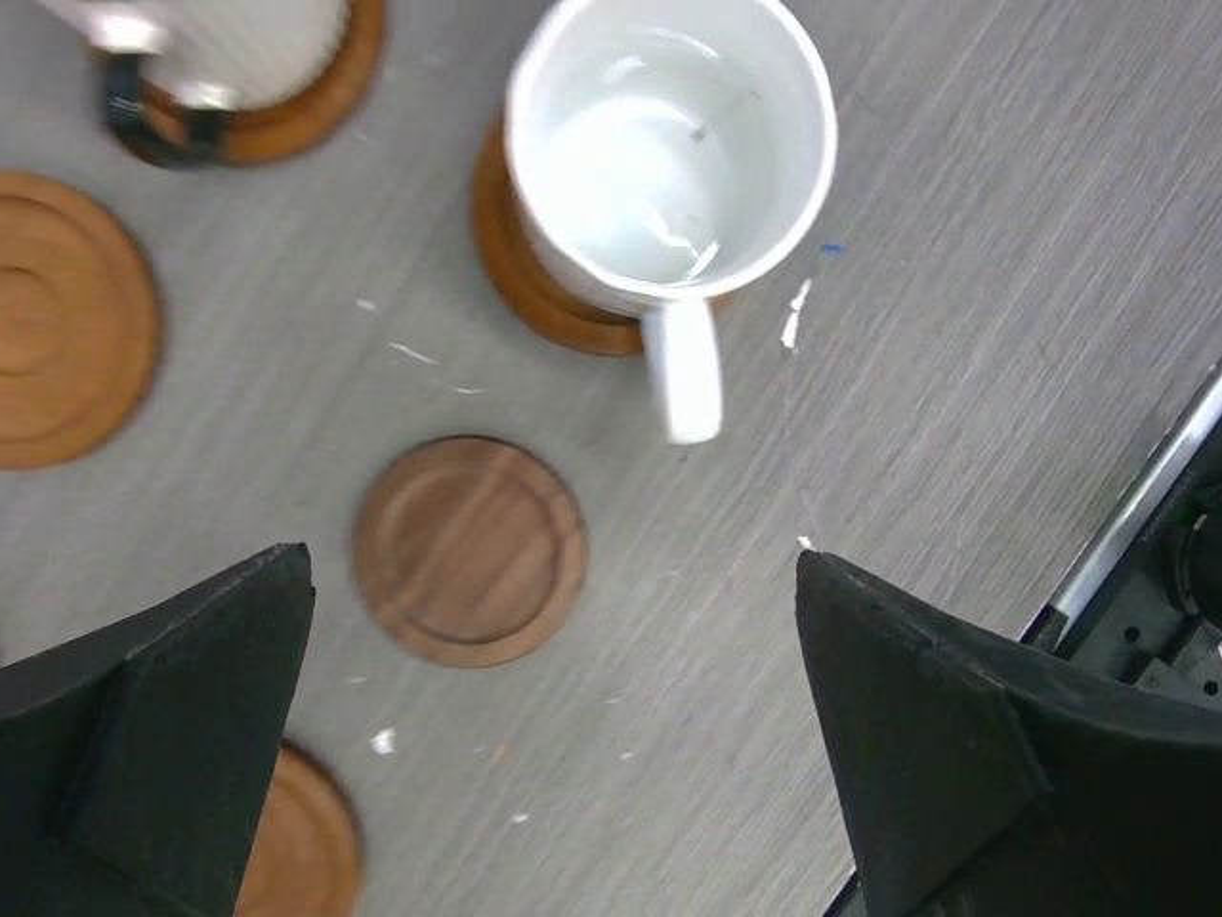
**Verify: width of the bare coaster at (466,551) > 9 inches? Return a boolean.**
False

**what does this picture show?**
a view from above of a grey table with round brown coasters, a white mug sitting on one of them, and two dark gripper fingers reaching in from the bottom.

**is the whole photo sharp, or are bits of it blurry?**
some bits are blurry, especially the top left

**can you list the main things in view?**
white mug, round brown coasters, another pale item with a black handle, grey tabletop, dark gripper fingers

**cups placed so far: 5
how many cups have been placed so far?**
5 cups

